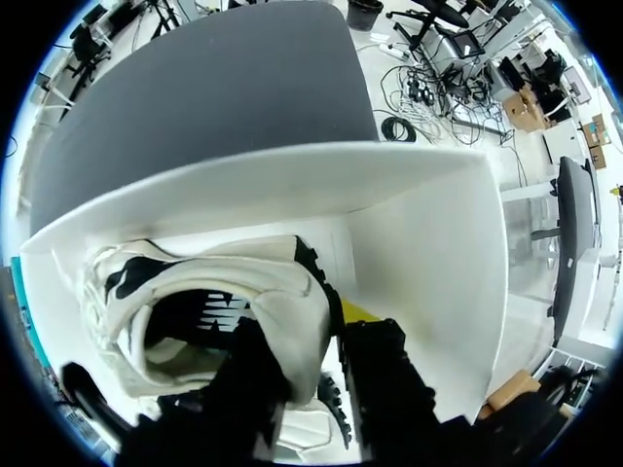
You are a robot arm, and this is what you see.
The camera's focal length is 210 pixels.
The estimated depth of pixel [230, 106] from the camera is 171 mm.
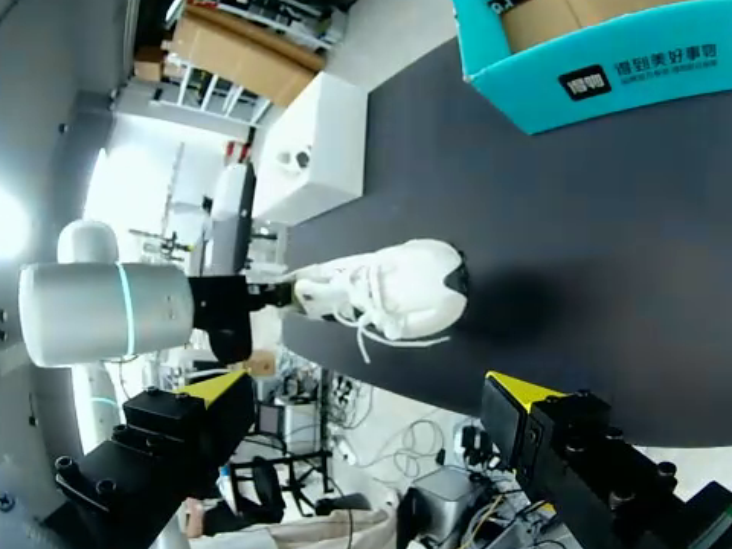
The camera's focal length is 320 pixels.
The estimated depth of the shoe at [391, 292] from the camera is 313 mm.
